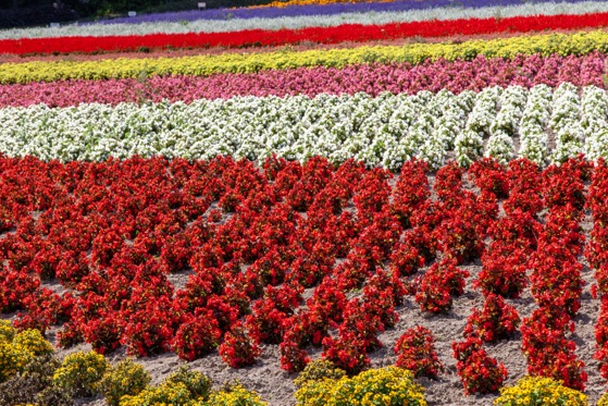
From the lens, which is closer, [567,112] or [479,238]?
[479,238]

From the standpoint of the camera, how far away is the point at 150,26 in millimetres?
37329

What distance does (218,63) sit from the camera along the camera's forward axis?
23.7 m

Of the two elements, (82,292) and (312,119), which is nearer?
(82,292)

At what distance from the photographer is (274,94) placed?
20112 millimetres

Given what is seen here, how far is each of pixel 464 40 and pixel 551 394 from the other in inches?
647

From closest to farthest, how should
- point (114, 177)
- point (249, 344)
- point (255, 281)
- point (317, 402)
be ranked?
point (317, 402) < point (249, 344) < point (255, 281) < point (114, 177)

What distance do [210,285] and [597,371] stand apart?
4.04 meters

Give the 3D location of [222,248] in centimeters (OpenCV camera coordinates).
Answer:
(-93, 52, 1248)

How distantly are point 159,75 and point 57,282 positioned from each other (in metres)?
11.6

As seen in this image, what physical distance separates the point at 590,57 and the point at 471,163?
603 cm

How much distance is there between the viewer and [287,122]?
1803 centimetres

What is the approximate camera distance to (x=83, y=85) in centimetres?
2323

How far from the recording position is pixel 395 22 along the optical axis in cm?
2953

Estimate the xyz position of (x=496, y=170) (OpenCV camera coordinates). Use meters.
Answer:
(2.41, -0.41, 13.85)

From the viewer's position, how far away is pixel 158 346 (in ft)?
33.4

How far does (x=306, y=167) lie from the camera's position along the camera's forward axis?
15.3 meters

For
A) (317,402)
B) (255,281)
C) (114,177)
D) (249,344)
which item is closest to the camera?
(317,402)

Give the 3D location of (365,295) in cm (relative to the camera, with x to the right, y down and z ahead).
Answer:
(57, 85, 1009)

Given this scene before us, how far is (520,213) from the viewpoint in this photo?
1169 centimetres

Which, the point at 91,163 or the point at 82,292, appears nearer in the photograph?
the point at 82,292

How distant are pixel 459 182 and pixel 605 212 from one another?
245cm

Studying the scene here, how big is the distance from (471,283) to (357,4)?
30.7 meters
